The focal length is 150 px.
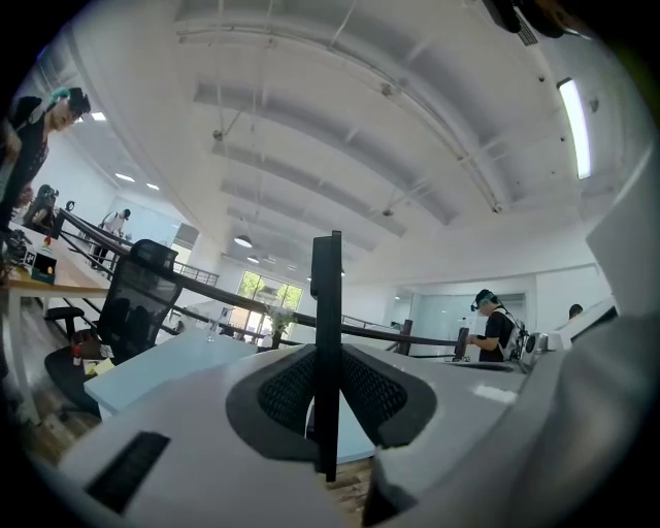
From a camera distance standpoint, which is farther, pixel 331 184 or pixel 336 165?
pixel 331 184

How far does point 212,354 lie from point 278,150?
363.4cm

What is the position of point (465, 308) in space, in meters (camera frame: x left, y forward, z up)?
(-3.891, 3.545, -1.273)

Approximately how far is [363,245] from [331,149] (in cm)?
358.9

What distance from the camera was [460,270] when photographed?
2.565 metres

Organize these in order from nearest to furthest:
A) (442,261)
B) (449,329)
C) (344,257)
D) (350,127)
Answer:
(350,127) < (442,261) < (449,329) < (344,257)

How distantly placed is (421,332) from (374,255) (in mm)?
3099

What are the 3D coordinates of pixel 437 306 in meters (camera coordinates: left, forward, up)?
(-3.490, 4.365, -1.370)

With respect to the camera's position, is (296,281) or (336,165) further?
(296,281)

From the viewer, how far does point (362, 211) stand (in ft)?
12.982

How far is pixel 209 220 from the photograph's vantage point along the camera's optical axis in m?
4.673

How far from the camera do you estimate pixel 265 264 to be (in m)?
7.293

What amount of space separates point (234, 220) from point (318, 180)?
4.293 metres

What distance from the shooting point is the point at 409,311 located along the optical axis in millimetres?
4814

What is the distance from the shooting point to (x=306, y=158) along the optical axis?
2.865 meters

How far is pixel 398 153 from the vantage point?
84.28 inches

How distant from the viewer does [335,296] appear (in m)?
0.106

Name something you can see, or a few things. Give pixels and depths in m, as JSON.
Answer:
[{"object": "handset", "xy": [327, 309], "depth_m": 0.104}]
